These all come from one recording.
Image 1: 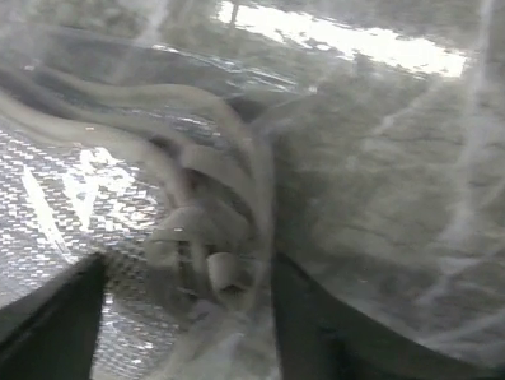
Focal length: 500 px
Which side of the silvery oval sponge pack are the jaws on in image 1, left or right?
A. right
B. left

A

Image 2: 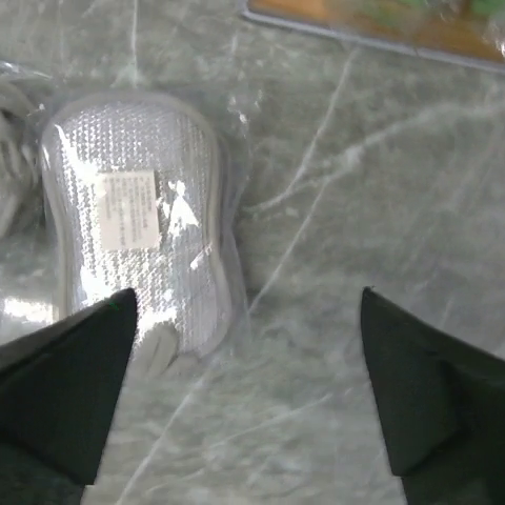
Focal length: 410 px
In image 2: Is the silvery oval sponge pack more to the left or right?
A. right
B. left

B

